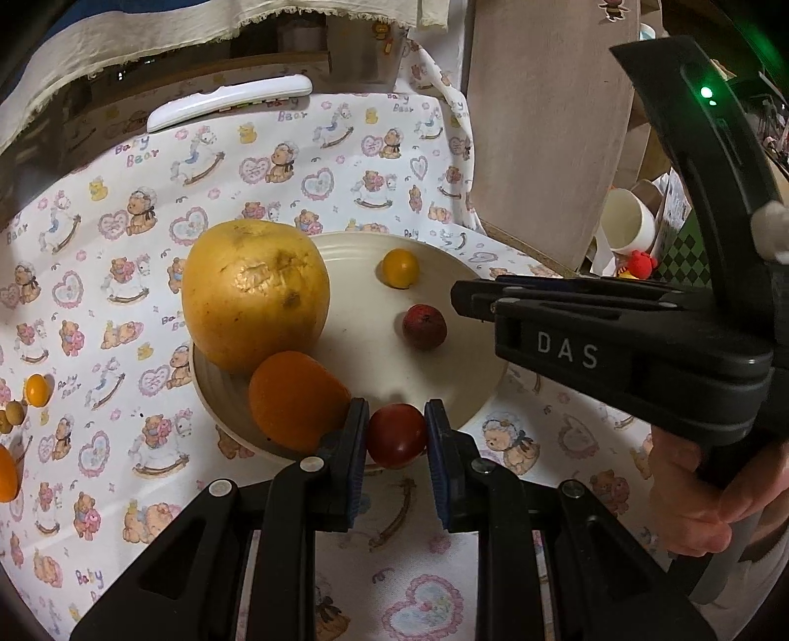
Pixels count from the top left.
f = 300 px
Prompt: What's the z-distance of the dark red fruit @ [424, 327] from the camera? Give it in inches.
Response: The dark red fruit @ [424, 327] sits about 6.9 in away.

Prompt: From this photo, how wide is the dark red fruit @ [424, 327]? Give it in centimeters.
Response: 2.7 cm or so.

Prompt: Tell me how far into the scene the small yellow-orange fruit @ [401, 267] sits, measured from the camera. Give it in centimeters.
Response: Estimated at 21.6 cm.

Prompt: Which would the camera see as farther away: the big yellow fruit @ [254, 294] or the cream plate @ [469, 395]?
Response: the cream plate

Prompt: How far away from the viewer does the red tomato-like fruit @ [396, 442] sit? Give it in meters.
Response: It's 0.102 m away.

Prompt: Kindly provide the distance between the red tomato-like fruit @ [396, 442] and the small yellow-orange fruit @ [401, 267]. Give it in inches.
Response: Close to 5.6 in.

